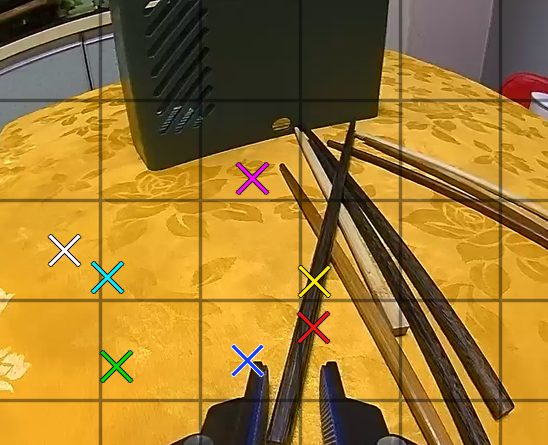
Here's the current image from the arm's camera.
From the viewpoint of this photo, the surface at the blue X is 0.133 m away.
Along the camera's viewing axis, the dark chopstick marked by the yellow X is 0.156 m out.
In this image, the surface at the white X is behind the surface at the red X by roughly 0.047 m.
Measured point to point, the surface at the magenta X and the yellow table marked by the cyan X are 0.111 m apart.
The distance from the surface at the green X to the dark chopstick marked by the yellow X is 0.089 m.
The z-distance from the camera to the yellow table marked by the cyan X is 0.172 m.
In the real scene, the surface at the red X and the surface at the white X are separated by 0.147 m, point to point.
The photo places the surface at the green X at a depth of 0.130 m.
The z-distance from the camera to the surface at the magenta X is 0.241 m.
